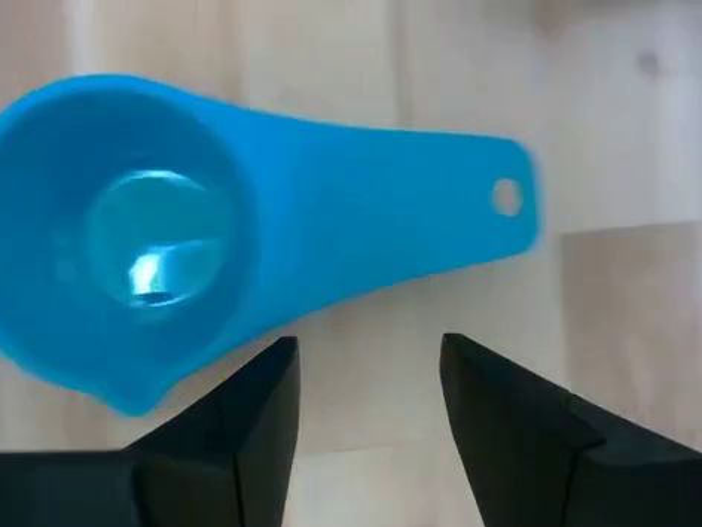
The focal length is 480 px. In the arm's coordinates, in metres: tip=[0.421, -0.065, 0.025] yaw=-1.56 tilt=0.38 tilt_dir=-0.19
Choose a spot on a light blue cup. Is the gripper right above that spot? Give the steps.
Light blue cup: pixel (158, 218)
Where the gripper would land: (353, 342)
Error right in the picture ~ -0.053 m
Error up in the picture ~ 0.034 m
Picture right, in the arm's axes = (cos(yaw), sin(yaw)) = (cos(-1.56), sin(-1.56)) = (0.011, -1.000)
Picture up, in the arm's axes = (-sin(yaw), cos(yaw)) = (1.000, 0.011)
Move = error right * picture right + error up * picture up = -0.053 * (0.011, -1.000) + 0.034 * (1.000, 0.011) = (0.033, 0.053) m
Goal = tip + move = (0.421, -0.065) + (0.033, 0.053) = (0.454, -0.012) m
Distance to move = sqrt(0.033**2 + 0.053**2) = 0.062 m
Lined up (within 0.02 m)? 0.062 >= 0.02, so no
